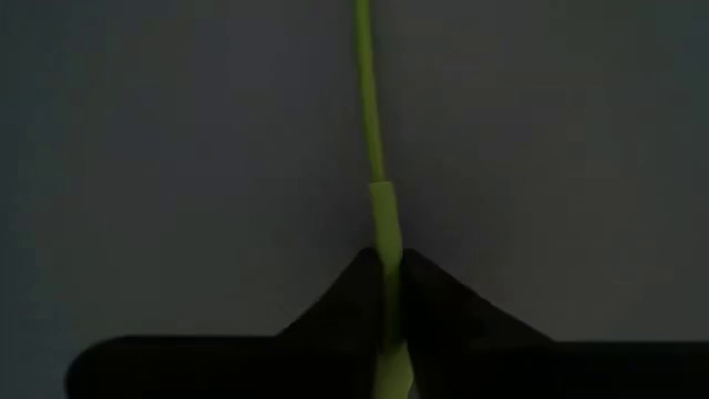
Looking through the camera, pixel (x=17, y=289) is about 0.12 metres away.
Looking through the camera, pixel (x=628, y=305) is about 0.10 metres away.
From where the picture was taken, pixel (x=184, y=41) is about 0.10 metres away.
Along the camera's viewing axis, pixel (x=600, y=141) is 0.10 metres out.
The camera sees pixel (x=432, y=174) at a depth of 0.10 metres.
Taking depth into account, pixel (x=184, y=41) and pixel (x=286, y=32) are 0.03 metres apart.
